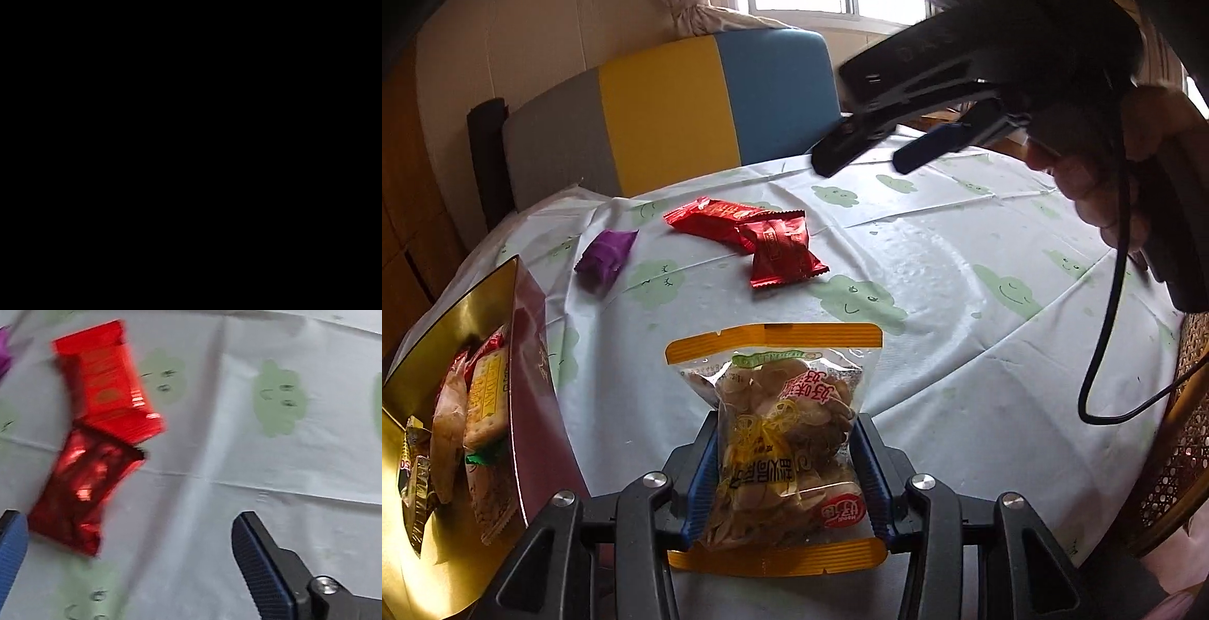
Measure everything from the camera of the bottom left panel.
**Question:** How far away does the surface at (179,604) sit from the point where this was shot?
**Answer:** ~0.176 meters

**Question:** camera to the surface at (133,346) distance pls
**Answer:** ~0.264 meters

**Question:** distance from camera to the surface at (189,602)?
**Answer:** ~0.176 meters

